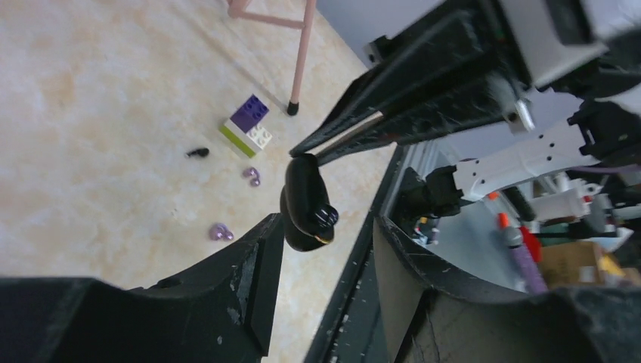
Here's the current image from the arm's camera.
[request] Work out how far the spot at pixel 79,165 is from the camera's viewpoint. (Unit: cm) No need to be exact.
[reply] 36 centimeters.
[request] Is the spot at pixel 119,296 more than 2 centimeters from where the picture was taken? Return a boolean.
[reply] True
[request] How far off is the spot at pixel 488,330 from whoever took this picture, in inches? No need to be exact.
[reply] 2 inches.
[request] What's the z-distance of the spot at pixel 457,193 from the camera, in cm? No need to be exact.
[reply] 57 centimeters.
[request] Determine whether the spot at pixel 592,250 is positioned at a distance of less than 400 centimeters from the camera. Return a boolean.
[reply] True
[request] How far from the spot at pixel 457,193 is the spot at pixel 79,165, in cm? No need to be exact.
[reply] 55 centimeters.
